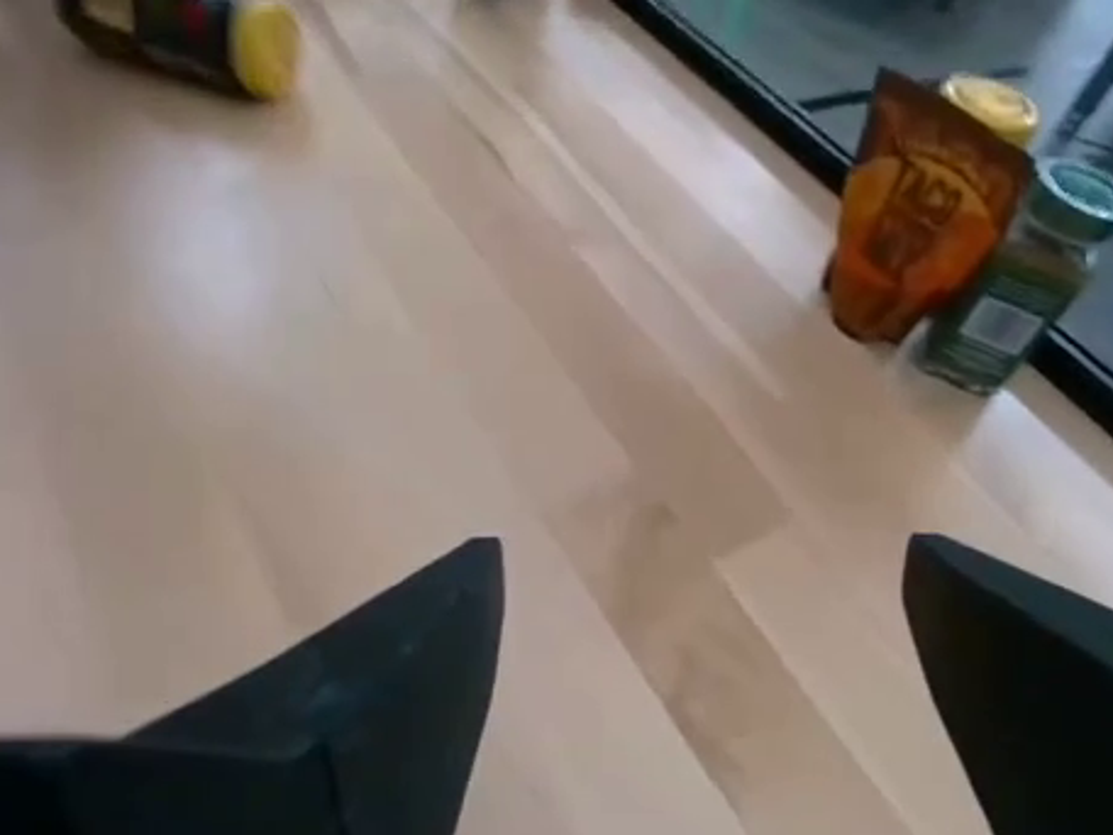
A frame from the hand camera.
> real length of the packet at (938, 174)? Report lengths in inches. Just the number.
4.6
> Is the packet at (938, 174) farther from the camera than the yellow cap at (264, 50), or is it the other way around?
yellow cap
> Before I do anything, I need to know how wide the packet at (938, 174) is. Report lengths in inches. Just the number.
2.9
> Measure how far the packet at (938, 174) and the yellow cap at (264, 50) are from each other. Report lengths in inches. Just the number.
13.5
